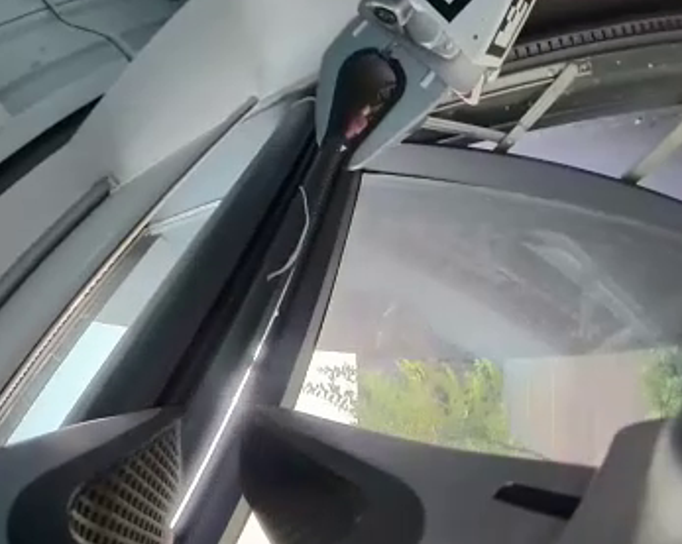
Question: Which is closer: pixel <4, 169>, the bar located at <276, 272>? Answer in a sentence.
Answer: The bar located at <276, 272> sits closer.

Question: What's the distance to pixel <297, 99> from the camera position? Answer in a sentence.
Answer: It's about 43.3 cm away.

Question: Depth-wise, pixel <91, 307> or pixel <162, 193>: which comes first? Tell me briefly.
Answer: pixel <162, 193>

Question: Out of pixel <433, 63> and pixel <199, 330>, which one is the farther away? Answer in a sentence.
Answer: It's pixel <433, 63>.

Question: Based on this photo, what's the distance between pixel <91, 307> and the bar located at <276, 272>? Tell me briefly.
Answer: Close to 67.8 cm.

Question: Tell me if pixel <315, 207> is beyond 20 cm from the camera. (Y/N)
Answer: Y

